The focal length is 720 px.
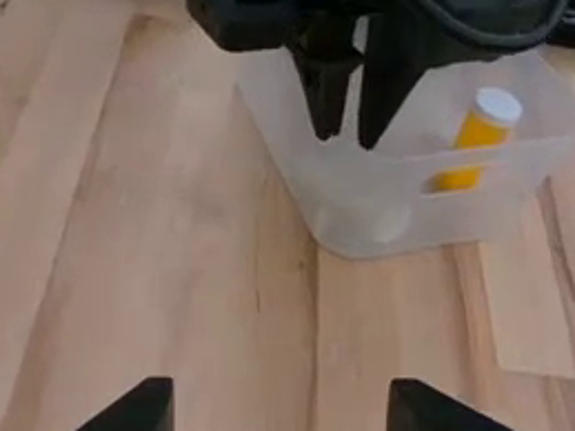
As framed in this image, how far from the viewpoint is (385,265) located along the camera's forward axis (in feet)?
1.31

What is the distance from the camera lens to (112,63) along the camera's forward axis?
1.577ft

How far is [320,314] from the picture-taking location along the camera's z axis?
36.9 centimetres

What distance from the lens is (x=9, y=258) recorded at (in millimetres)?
358

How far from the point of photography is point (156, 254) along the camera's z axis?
1.235ft

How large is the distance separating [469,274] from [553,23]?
155 millimetres

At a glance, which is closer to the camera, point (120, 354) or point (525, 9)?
point (525, 9)

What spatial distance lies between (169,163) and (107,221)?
0.06 meters

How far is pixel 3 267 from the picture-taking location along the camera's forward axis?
13.89 inches

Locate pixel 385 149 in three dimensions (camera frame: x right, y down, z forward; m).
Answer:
(0.060, -0.040, 0.464)

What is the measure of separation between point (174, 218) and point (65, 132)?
9.4cm

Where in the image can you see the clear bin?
(407, 181)

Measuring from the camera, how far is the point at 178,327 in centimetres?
34.8

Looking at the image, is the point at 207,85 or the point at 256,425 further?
the point at 207,85

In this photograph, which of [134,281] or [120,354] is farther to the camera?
[134,281]

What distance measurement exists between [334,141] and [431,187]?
53 mm

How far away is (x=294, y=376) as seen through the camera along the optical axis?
1.119 ft

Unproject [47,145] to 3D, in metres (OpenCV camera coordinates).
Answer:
(-0.142, -0.041, 0.418)
